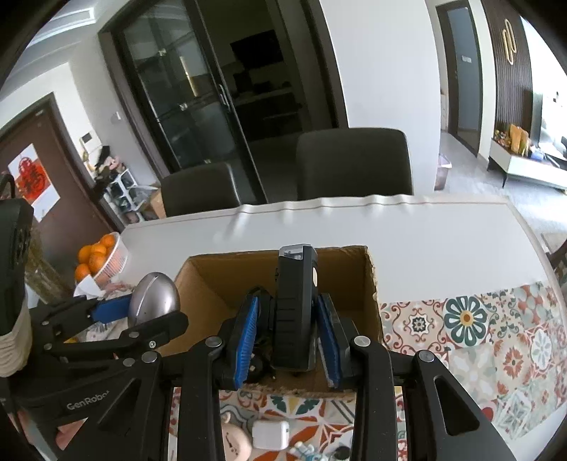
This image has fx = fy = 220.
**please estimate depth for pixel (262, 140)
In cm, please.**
Pixel (262, 140) appears at a camera distance of 322.1 centimetres.

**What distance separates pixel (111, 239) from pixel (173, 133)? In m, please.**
In the real scene, pixel (111, 239) and pixel (173, 133) are separated by 1.217 metres, point to point.

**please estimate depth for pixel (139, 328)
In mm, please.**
Looking through the camera, pixel (139, 328) is about 104 millimetres away.

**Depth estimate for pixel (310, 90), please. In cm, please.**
The z-distance from the camera to pixel (310, 90) is 116.0 centimetres.

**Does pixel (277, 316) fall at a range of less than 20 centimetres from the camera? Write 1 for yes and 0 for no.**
1

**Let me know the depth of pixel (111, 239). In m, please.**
Pixel (111, 239) has a depth from the camera of 0.617 metres.

